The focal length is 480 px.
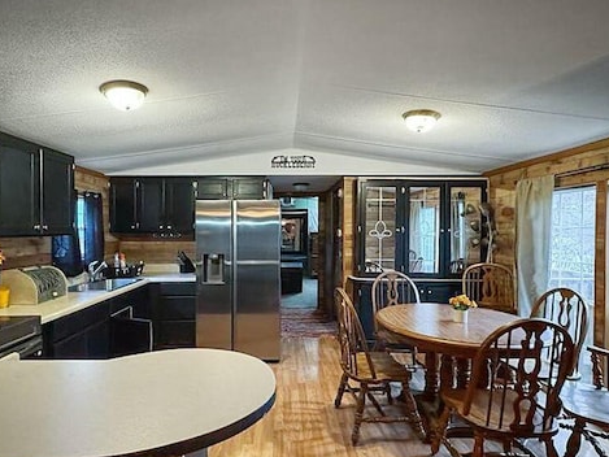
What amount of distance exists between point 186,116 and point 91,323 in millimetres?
1752

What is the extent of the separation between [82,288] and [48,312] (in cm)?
142

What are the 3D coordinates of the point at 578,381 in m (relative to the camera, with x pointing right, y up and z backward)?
(1.79, -1.00, -3.15)

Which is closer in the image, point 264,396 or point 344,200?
point 264,396

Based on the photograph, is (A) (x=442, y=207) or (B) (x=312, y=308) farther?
(B) (x=312, y=308)

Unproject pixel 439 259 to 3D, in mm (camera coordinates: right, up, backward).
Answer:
(1508, -352, -5424)

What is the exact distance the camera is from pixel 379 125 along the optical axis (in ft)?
13.3

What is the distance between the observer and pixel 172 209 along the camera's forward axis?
5.47 metres

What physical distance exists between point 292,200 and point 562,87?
969 cm

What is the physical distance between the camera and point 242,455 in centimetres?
278

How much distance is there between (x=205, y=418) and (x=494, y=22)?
1.93 meters

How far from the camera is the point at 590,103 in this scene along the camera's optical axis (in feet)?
9.37

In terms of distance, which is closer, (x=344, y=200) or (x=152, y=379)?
(x=152, y=379)

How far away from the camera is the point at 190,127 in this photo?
158 inches

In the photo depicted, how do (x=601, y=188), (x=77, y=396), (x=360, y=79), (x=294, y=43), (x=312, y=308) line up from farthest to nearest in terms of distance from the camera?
(x=312, y=308) → (x=601, y=188) → (x=360, y=79) → (x=294, y=43) → (x=77, y=396)

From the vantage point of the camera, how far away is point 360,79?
9.76 ft

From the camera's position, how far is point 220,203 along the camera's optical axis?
16.0ft

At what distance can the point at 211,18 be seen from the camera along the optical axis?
2.10m

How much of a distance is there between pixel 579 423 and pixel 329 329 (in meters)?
4.28

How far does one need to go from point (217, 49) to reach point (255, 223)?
2557 millimetres

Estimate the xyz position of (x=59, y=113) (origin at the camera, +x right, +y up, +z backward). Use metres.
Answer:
(-1.59, 0.74, -3.07)

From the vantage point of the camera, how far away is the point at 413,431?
3157 mm

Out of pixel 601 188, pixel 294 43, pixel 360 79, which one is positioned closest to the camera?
pixel 294 43
